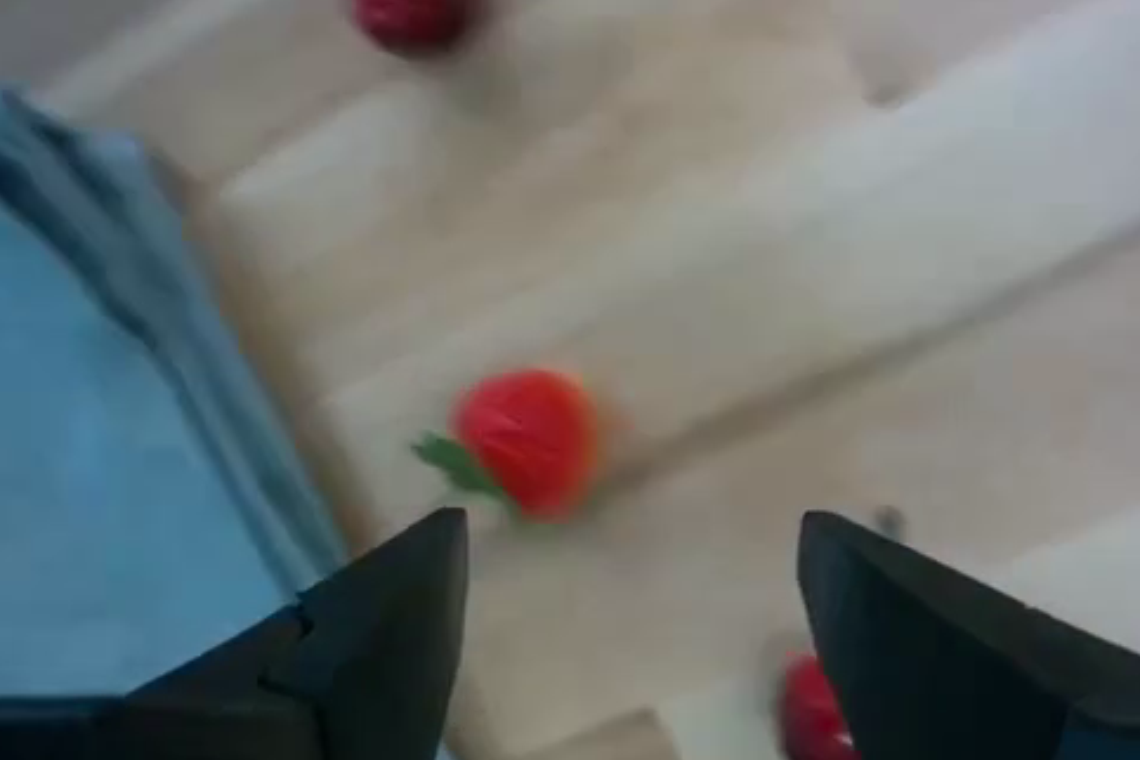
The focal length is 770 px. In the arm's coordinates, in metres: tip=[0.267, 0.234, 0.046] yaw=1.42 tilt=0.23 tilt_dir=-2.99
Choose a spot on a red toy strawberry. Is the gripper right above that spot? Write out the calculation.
Red toy strawberry: at (404, 20)
Where the gripper would land: (633, 479)
Gap right in the picture ≈ -0.036 m
Gap up in the picture ≈ 0.077 m
Picture right, in the arm's axes = (cos(yaw), sin(yaw)) = (cos(1.42), sin(1.42)) = (0.150, 0.989)
Picture up, in the arm's axes = (-sin(yaw), cos(yaw)) = (-0.989, 0.150)
Move = gap right · picture right + gap up · picture up = -0.036 · (0.150, 0.989) + 0.077 · (-0.989, 0.150) = (-0.082, -0.024) m
New position = tip + move = (0.267, 0.234) + (-0.082, -0.024) = (0.185, 0.210) m
Length of the move = √((-0.082)² + (-0.024)²) = 0.085 m
Lined up (within 0.02 m)? 0.085 ≥ 0.02, so no
